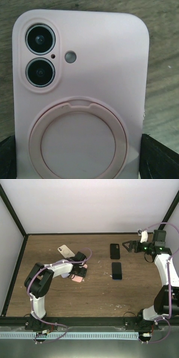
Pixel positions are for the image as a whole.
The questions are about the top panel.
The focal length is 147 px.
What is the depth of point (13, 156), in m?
0.087
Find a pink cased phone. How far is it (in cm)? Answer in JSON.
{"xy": [97, 74], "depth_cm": 7.9}
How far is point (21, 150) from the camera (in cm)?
8.3
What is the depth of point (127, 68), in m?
0.079
